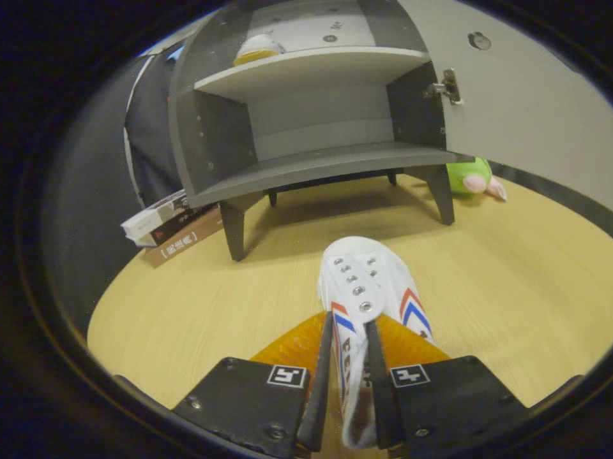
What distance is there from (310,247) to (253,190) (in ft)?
0.475

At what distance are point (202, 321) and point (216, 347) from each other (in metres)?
0.050

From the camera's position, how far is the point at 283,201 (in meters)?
0.565

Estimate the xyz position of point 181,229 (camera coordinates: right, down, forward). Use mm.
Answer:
(-289, -4, 417)

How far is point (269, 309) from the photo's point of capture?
0.214 m

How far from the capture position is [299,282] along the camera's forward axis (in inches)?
9.87

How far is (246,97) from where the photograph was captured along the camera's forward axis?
1.096 feet

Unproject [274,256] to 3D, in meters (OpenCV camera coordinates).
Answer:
(-0.050, 0.047, 0.319)

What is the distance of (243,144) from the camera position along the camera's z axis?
0.387 metres

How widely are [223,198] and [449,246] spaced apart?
30.7cm

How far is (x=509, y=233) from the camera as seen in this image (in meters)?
0.220

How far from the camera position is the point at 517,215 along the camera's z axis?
0.828 feet

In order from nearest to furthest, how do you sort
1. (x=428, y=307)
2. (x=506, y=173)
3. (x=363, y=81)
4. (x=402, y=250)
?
(x=428, y=307), (x=402, y=250), (x=363, y=81), (x=506, y=173)

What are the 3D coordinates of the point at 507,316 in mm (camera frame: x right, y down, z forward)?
(190, 98, 112)

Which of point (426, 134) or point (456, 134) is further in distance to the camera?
point (426, 134)

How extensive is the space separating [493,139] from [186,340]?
0.412m

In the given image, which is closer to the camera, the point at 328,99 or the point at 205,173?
the point at 205,173

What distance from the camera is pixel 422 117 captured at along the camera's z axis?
0.859 feet

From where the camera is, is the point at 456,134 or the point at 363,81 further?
the point at 363,81

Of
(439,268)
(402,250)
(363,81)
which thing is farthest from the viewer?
(363,81)

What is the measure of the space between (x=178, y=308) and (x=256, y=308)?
12.9 cm

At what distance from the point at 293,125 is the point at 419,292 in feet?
1.450

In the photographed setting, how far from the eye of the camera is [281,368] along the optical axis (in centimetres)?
6.8
